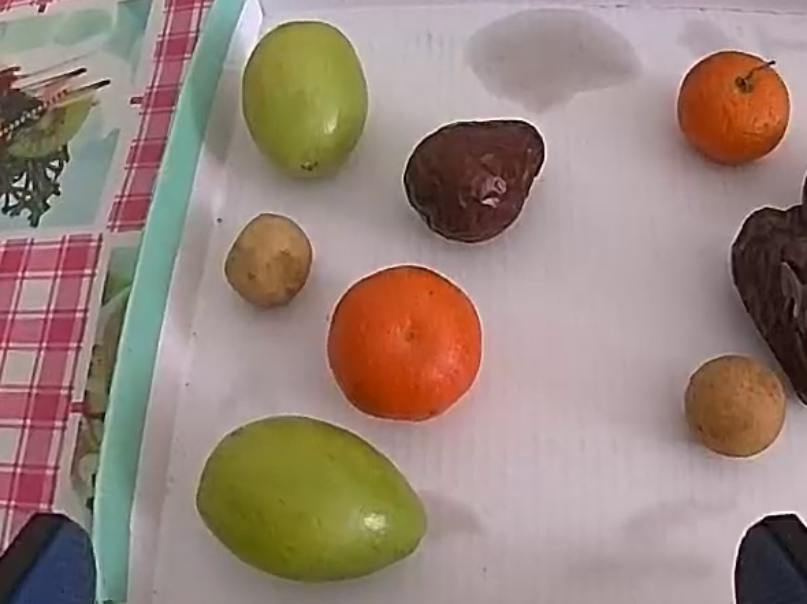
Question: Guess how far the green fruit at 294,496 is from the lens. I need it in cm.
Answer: 18 centimetres

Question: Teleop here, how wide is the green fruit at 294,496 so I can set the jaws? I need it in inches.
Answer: 2 inches

